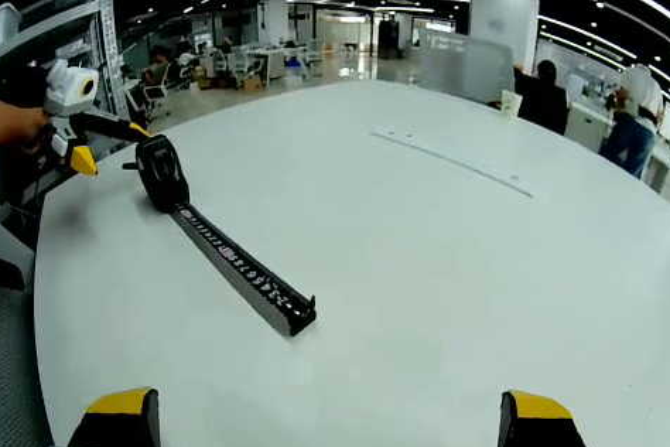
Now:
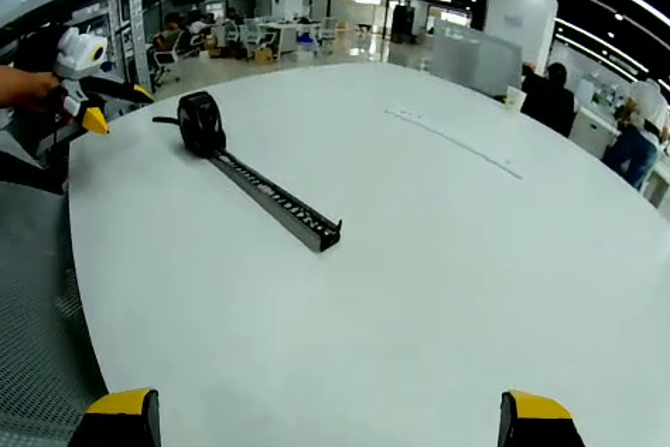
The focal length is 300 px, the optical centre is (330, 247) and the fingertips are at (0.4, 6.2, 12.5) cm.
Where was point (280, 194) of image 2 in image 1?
[243, 259]
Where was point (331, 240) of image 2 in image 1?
[304, 321]
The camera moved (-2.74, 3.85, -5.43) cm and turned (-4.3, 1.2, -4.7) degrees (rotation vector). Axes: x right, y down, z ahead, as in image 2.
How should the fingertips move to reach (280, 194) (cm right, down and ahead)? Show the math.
In image 1: (243, 259)
Lens distortion: small
Corrected for the turn = (243, 259) rotated by (4.3, -1.2, 4.7) degrees = (236, 229)
Shift in x = 236 - 280 = -44 px
Pixels from centre = 236 - 330 = -94 px
Depth = (focal length · move right - pixels from centre · move ahead) / shift = (300 · (-2.74) - (-94) · (-5.43)) / (-44) = (-822 - 510.42) / (-44) = -1332.42 / (-44) = 30.3 cm
Right of the camera = (x - centre x) · depth / focal length = (280 - 330) · 30.3 / 300 = -5.0 cm
Down from the camera = (y - centre y) · depth / focal length = (194 - 247) · 30.3 / 300 = -5.4 cm
From the fingertips = (right, down, depth) - fingertips = (-5.0, -5.4, 30.3) - (0.4, 6.2, 12.5) = (-5.4, -11.6, 17.8) cm
Between the fingers? no
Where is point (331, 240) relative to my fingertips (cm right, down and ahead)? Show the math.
In image 1: (304, 321)
Lens distortion: small
Corrected for the turn = (304, 321) rotated by (4.3, -1.2, 4.7) degrees = (293, 295)
Shift in y = 295 - 240 = 55 px
Pixels from centre = 295 - 247 = 48 px
Depth = (focal length · move down - pixels from centre · move ahead) / shift = (300 · 3.85 - 48 · (-5.43)) / 55 = (1155 - (-260.64)) / 55 = 1415.64 / 55 = 25.7 cm
Right of the camera = (x - centre x) · depth / focal length = (331 - 330) · 25.7 / 300 = 0.1 cm
Down from the camera = (y - centre y) · depth / focal length = (240 - 247) · 25.7 / 300 = -0.6 cm
From the fingertips = (right, down, depth) - fingertips = (0.1, -0.6, 25.7) - (0.4, 6.2, 12.5) = (-0.3, -6.8, 13.2) cm
Between the fingers? no
